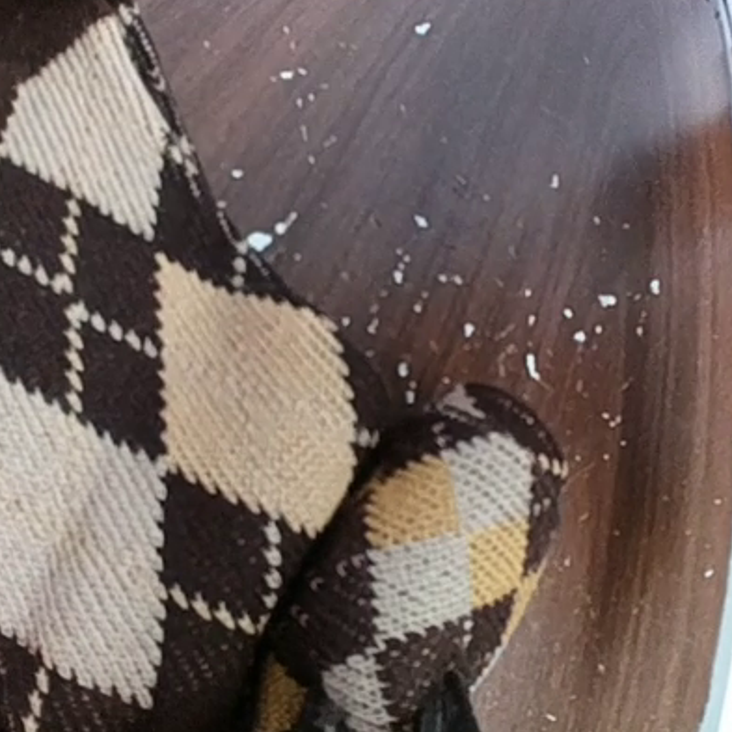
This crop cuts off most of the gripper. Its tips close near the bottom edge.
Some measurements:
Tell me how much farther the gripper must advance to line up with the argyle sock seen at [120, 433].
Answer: 1.4 cm
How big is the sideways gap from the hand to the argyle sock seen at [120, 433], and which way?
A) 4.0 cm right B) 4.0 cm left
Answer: B
